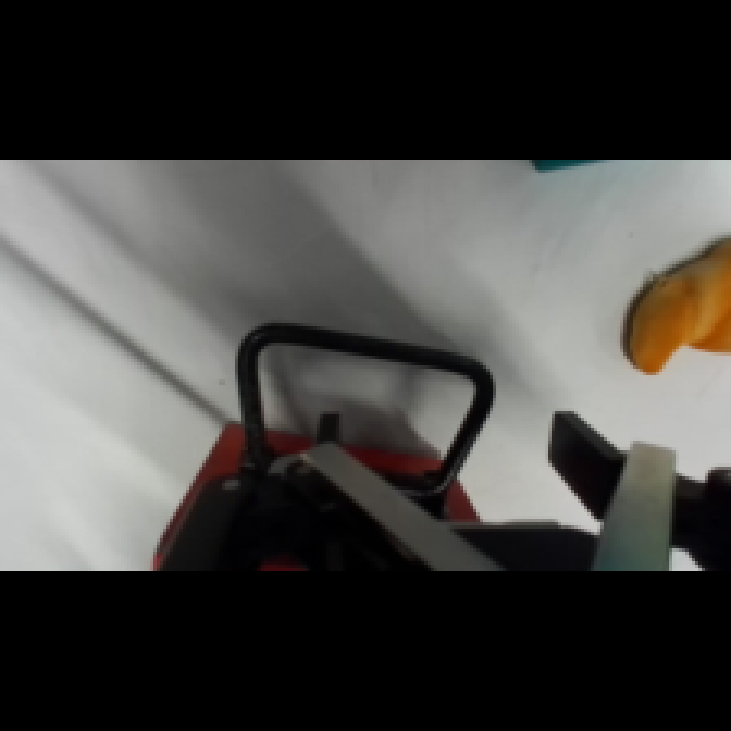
Operator: What is the true 3D distance from the spot at column 409, row 354 to the spot at column 279, row 197 (cm)?
Robot: 9.1cm
Operator: Is the spot at column 409, row 354 in excess of 9cm from the lens? (yes/no)
Robot: yes
Operator: Compute the depth of the spot at column 334, row 213 in camera coordinates. I need it in cm.
Robot: 17.3cm
Operator: For my depth test, please say which of the spot at column 249, row 383 and the spot at column 566, row 246 is the farther object.
Robot: the spot at column 566, row 246
